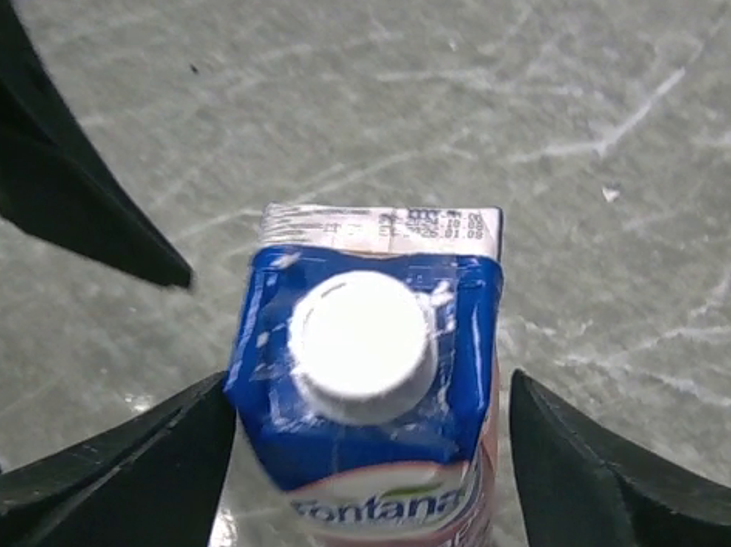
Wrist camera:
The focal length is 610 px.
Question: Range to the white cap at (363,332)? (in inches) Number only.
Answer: 5.1

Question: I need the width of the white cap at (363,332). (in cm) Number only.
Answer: 3.2

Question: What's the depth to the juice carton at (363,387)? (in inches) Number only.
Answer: 4.9

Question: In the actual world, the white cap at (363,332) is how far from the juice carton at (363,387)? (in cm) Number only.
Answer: 1.2

